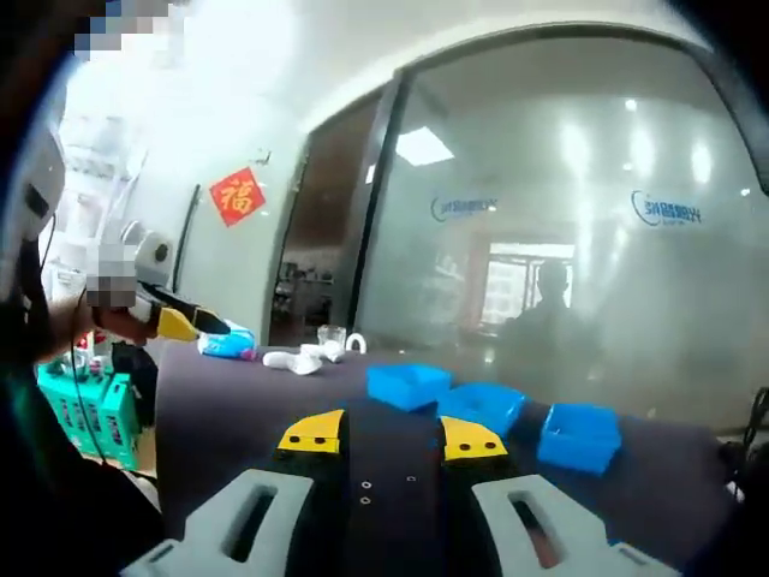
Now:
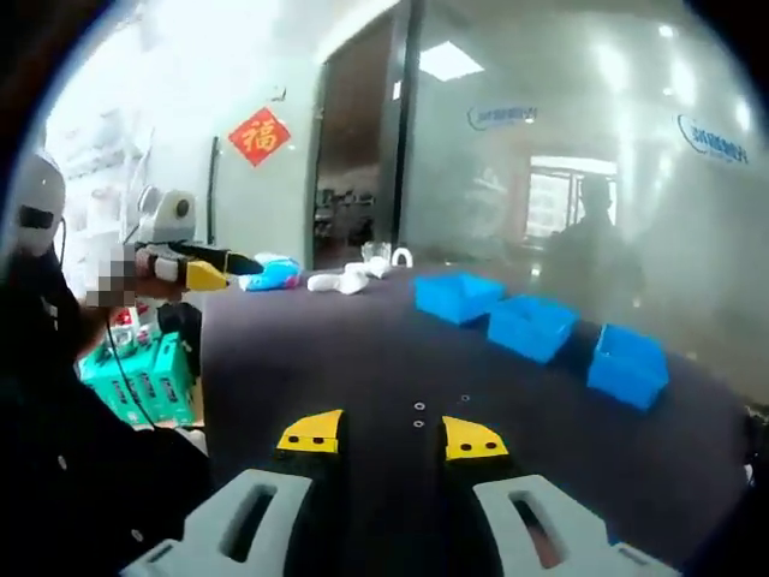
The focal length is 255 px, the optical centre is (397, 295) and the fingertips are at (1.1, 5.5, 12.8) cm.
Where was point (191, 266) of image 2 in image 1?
[165, 312]
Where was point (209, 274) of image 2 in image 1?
[181, 324]
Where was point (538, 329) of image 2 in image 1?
[488, 412]
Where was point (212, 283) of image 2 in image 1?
[181, 333]
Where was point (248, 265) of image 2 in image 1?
[215, 324]
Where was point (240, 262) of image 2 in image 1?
[209, 320]
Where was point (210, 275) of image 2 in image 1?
[182, 326]
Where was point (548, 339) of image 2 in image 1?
[497, 421]
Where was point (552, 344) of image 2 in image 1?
[501, 425]
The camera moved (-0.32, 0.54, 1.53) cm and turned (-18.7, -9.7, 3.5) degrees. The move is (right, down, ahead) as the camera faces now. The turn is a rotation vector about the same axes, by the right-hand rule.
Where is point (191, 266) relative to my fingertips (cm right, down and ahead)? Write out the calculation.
In image 1: (165, 312)
Lens distortion: too large to triangulate
Estimated depth ≈ 18.0 cm
Right of the camera ≈ -19.4 cm
Down from the camera ≈ -2.8 cm
Offset = (right, down, depth) - fingertips = (-19.4, -2.8, 18.0) - (1.1, 5.5, 12.8) = (-20.5, -8.3, 5.2) cm
Between the fingers? no
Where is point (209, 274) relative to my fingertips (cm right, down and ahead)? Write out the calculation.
In image 1: (181, 324)
Lens distortion: too large to triangulate
Estimated depth ≈ 18.5 cm
Right of the camera ≈ -17.1 cm
Down from the camera ≈ -1.9 cm
Offset = (right, down, depth) - fingertips = (-17.1, -1.9, 18.5) - (1.1, 5.5, 12.8) = (-18.2, -7.4, 5.7) cm
Between the fingers? no
